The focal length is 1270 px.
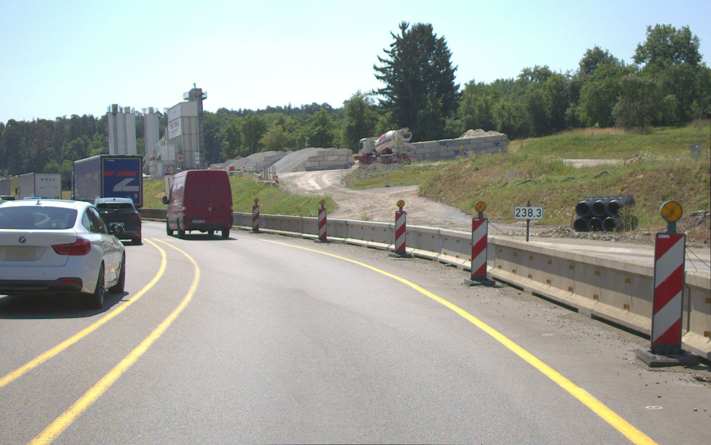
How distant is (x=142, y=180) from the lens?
3042 inches

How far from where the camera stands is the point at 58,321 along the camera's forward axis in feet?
49.9

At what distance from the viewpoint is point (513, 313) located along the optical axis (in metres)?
16.7

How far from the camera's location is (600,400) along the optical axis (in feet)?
31.4

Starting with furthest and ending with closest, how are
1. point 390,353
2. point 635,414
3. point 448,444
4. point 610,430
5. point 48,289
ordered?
point 48,289 > point 390,353 > point 635,414 > point 610,430 > point 448,444

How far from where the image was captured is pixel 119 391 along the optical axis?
993 cm

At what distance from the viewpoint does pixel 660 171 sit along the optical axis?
220 feet

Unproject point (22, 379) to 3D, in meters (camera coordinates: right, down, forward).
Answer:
(-2.74, 1.33, 10.53)

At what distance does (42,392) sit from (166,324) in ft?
17.1

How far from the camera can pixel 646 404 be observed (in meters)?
9.39

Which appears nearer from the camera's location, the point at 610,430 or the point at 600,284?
the point at 610,430

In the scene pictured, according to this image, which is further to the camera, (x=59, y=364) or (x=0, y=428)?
(x=59, y=364)

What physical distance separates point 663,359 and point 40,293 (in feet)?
26.0

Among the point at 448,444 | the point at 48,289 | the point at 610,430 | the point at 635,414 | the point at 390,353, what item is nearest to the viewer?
the point at 448,444

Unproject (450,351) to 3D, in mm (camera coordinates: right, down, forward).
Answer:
(970, 1324, 12649)

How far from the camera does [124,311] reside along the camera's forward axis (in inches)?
660

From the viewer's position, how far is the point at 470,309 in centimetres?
1736

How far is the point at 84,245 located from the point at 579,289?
6811mm

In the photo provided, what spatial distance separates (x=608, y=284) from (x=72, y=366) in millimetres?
7542

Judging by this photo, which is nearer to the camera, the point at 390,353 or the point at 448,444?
the point at 448,444

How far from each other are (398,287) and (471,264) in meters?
5.94

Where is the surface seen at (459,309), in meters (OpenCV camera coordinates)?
(1.44, 1.23, 17.22)

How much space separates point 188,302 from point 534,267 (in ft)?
20.6
